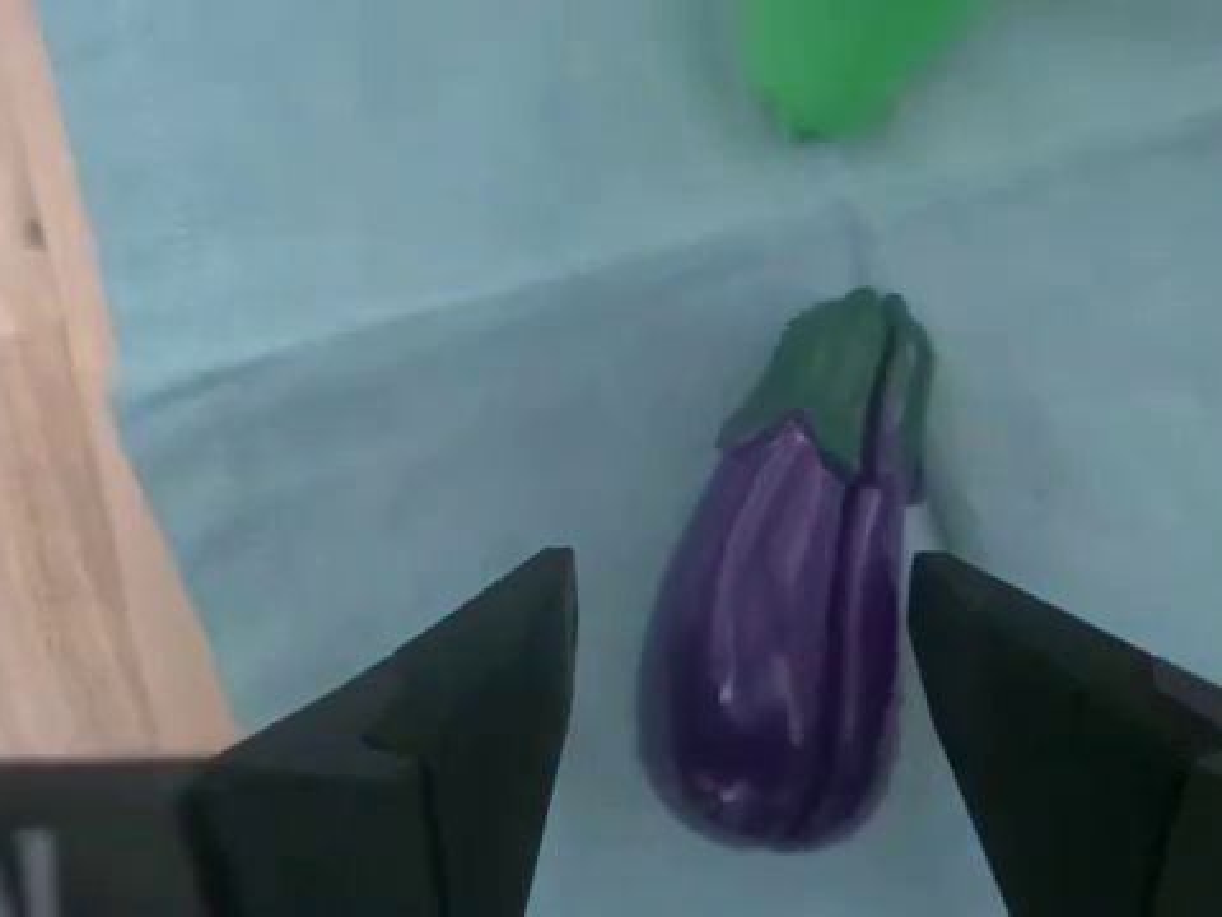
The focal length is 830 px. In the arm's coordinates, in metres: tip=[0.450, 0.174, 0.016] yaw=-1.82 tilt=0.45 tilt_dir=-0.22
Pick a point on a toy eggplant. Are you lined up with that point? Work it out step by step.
Toy eggplant: at (770, 663)
Going straight down, the gripper lands at: (761, 595)
Offset right in the image: about 0.001 m
Offset up in the image: about -0.008 m
Image right, in the arm's axes = (cos(yaw), sin(yaw)) = (cos(-1.82), sin(-1.82)) = (-0.247, -0.969)
Image up, in the arm's axes = (-sin(yaw), cos(yaw)) = (0.969, -0.247)
Move = offset right * image right + offset up * image up = 0.001 * (-0.247, -0.969) + (-0.008) * (0.969, -0.247) = (-0.008, 0.001) m
Target = tip + move = (0.450, 0.174) + (-0.008, 0.001) = (0.442, 0.175) m
Length of the move = sqrt((-0.008)^2 + 0.001^2) = 0.008 m
Lined up (within 0.02 m)? 0.008 < 0.02, so yes
